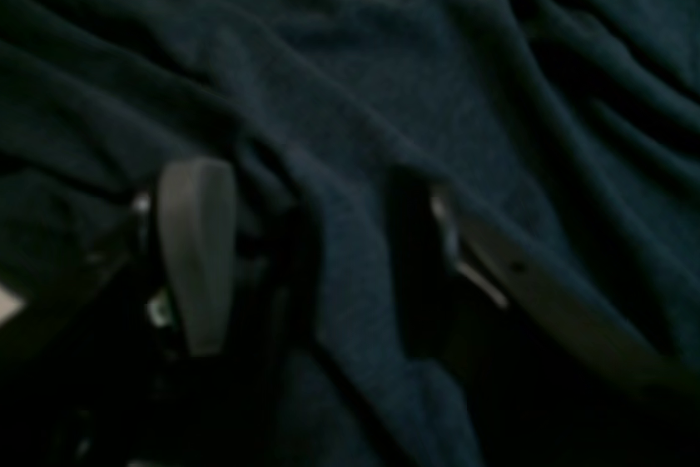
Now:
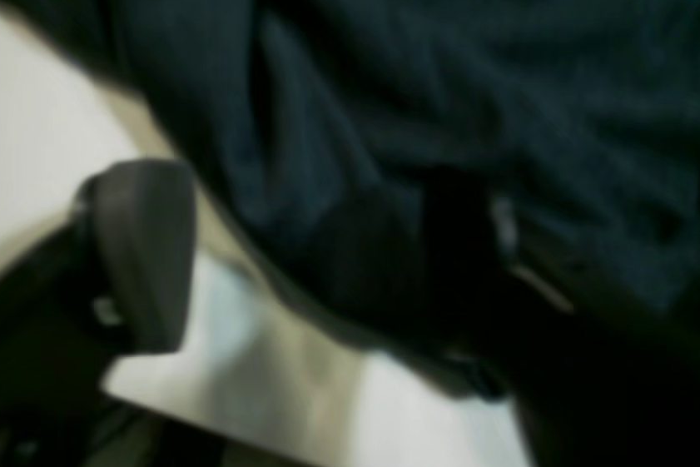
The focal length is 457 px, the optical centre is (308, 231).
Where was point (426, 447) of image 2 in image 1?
out of view
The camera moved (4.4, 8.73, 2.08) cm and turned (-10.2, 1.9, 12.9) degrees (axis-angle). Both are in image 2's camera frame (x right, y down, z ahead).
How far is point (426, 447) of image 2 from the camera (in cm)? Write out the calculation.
In image 1: out of view, so can't triangulate
Depth by eye ≈ 12.3 cm
